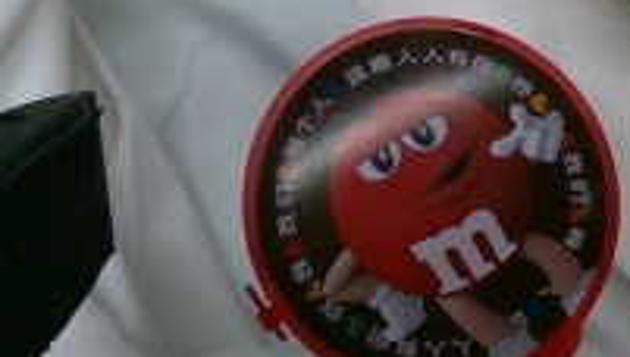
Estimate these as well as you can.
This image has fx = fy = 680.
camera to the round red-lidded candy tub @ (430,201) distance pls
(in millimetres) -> 112
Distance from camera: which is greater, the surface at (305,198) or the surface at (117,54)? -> surface at (117,54)
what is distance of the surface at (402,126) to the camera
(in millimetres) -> 114
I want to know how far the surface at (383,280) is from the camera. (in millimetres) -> 112
